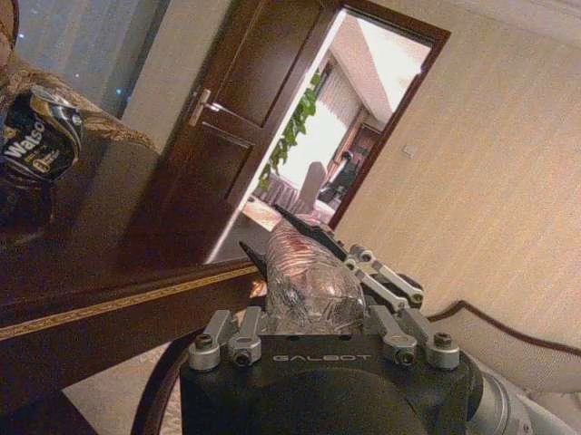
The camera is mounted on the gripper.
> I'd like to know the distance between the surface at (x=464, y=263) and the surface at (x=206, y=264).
Roughly 7.2ft.
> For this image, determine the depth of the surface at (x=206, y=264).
That's 1.6ft.
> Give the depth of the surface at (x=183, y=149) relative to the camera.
Estimated at 7.5ft.
